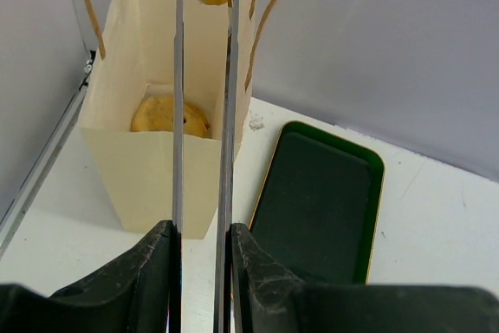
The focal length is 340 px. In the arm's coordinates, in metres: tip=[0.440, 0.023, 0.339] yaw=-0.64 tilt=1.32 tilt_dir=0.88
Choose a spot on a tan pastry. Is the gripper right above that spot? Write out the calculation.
Tan pastry: pixel (155, 111)
Going straight down, the gripper lands at: (166, 307)
Error right in the picture ≈ -0.036 m
Error up in the picture ≈ 0.260 m
Picture right, in the arm's axes = (cos(yaw), sin(yaw)) = (cos(-0.64), sin(-0.64)) = (0.802, -0.597)
Picture up, in the arm's axes = (-sin(yaw), cos(yaw)) = (0.597, 0.802)
Move = error right × picture right + error up × picture up = -0.036 × (0.802, -0.597) + 0.260 × (0.597, 0.802) = (0.126, 0.230) m
Target = tip + move = (0.440, 0.023) + (0.126, 0.230) = (0.566, 0.253) m
Length of the move = √(0.126² + 0.230²) = 0.262 m
Lined up (within 0.02 m)? 0.262 ≥ 0.02, so no
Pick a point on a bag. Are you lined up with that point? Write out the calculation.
Bag: pixel (138, 43)
Going straight down, the gripper lands at: (166, 307)
Error right in the picture ≈ -0.059 m
Error up in the picture ≈ 0.267 m
Picture right, in the arm's axes = (cos(yaw), sin(yaw)) = (cos(-0.64), sin(-0.64)) = (0.802, -0.597)
Picture up, in the arm's axes = (-sin(yaw), cos(yaw)) = (0.597, 0.802)
Move = error right × picture right + error up × picture up = -0.059 × (0.802, -0.597) + 0.267 × (0.597, 0.802) = (0.112, 0.249) m
Target = tip + move = (0.440, 0.023) + (0.112, 0.249) = (0.552, 0.272) m
Length of the move = √(0.112² + 0.249²) = 0.273 m
Lined up (within 0.02 m)? 0.273 ≥ 0.02, so no
